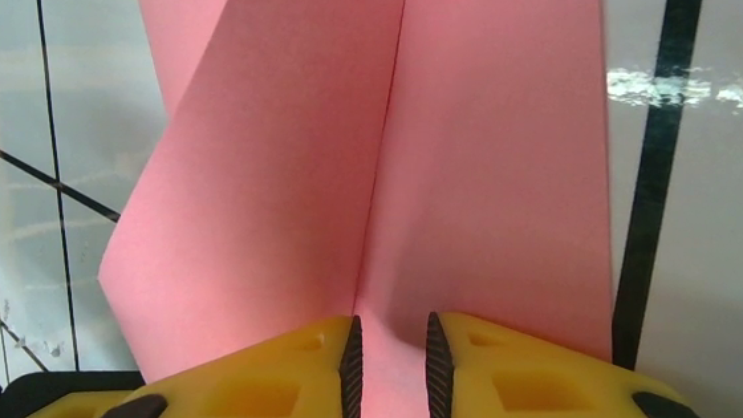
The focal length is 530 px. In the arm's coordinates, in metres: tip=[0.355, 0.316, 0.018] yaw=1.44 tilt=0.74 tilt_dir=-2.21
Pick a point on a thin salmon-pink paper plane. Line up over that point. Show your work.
Thin salmon-pink paper plane: pixel (373, 12)
Going straight down, the gripper lands at: (412, 331)
Error right in the picture: about -0.005 m
Error up in the picture: about 0.058 m
Picture right, in the arm's axes = (cos(yaw), sin(yaw)) = (cos(1.44), sin(1.44)) = (0.130, 0.991)
Picture up, in the arm's axes = (-sin(yaw), cos(yaw)) = (-0.991, 0.130)
Move = error right * picture right + error up * picture up = -0.005 * (0.130, 0.991) + 0.058 * (-0.991, 0.130) = (-0.058, 0.003) m
New position = tip + move = (0.355, 0.316) + (-0.058, 0.003) = (0.297, 0.319) m
Length of the move = sqrt((-0.058)^2 + 0.003^2) = 0.058 m
Lined up already (within 0.02 m)? 0.058 >= 0.02, so no
